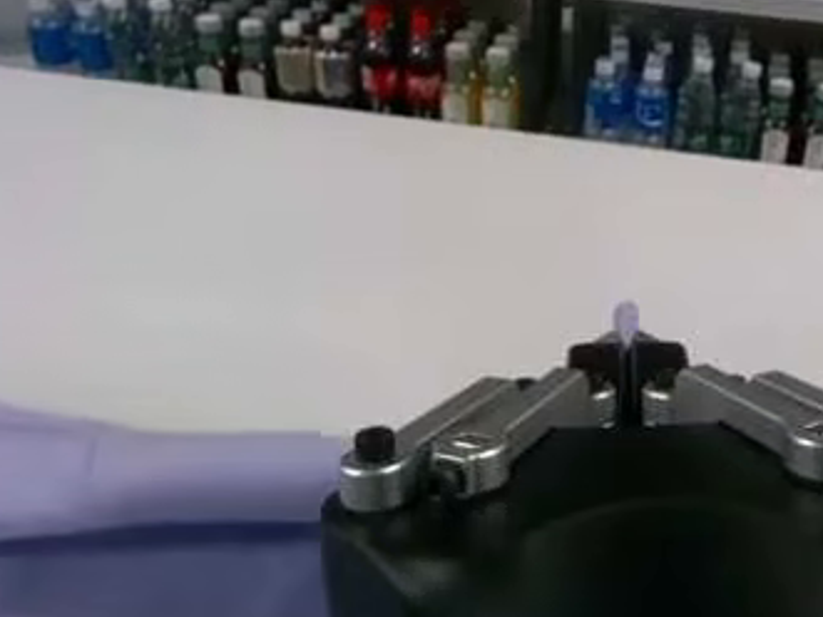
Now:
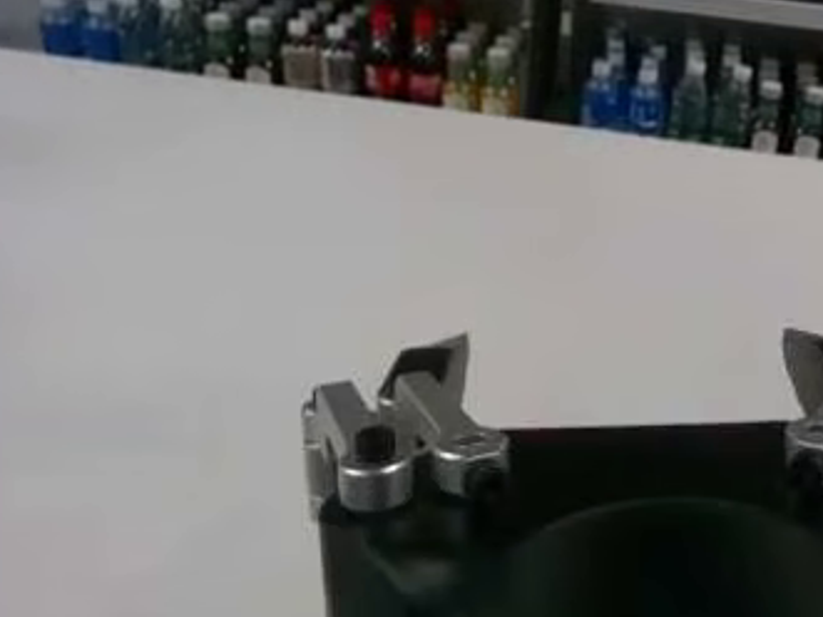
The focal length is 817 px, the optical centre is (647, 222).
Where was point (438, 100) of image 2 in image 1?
[437, 102]
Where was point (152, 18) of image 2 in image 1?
[142, 20]
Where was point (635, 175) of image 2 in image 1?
[631, 190]
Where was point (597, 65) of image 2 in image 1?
[601, 64]
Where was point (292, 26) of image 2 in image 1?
[284, 26]
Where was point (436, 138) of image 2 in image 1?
[415, 151]
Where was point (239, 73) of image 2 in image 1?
[231, 76]
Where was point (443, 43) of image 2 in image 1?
[442, 43]
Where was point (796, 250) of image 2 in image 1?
[809, 274]
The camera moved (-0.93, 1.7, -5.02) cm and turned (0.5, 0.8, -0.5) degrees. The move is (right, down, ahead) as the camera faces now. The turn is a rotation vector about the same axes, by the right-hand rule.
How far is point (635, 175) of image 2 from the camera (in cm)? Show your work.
Same point in image 1: (631, 190)
Lens distortion: small
Corrected for the turn = (631, 190) rotated by (-0.5, -0.8, 0.5) degrees = (620, 197)
Disparity in y = 197 - 175 = 22 px
Pixels from centre = 197 - 222 = -25 px
Depth = (focal length * move down - pixels from centre * move ahead) / disparity = (817 * 1.7 - (-25) * (-5.02)) / 22 = (1388.9 - 125.5) / 22 = 1263.4 / 22 = 57.4 cm
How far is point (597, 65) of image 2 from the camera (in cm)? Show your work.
Same point in image 1: (601, 64)
Lens distortion: small
Corrected for the turn = (601, 64) rotated by (-0.5, -0.8, 0.5) degrees = (591, 71)
Disparity in x = 591 - 597 = -6 px, too small to triangulate
Depth by eye ~ 144.5 cm
